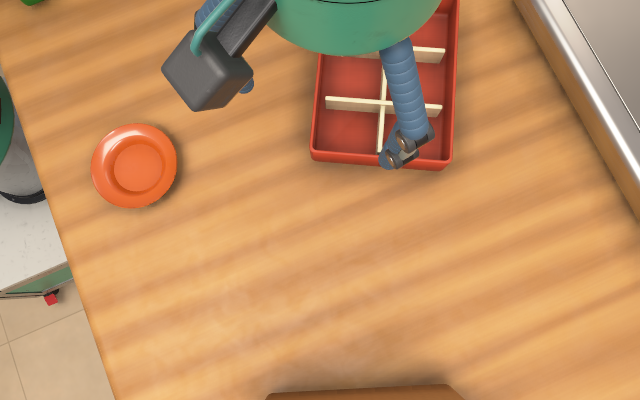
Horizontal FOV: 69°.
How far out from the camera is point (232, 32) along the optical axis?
186mm

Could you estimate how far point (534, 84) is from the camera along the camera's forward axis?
60.8cm

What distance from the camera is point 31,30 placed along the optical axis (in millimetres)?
638

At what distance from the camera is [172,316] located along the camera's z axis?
0.569m

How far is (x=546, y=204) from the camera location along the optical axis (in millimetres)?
581

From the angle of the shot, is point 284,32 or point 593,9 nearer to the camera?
point 284,32

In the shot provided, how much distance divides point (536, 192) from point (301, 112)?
0.315m

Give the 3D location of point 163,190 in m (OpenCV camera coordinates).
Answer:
(-0.194, -0.012, 0.578)

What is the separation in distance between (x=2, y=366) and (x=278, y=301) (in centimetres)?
133.2

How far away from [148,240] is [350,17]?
18.95 inches

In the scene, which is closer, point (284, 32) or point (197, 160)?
point (284, 32)

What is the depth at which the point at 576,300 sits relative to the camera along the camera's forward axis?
22.07 inches

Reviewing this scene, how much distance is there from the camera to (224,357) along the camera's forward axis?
559 mm

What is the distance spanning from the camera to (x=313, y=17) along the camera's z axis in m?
0.182

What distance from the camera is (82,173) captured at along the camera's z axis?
0.602m

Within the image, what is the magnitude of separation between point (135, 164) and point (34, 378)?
3.961ft

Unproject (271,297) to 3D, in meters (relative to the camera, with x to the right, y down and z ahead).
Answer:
(-0.059, 0.119, 0.570)

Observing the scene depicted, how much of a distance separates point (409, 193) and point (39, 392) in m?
1.413

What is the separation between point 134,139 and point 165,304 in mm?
213

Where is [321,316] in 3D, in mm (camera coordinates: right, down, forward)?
(2, 141, 565)
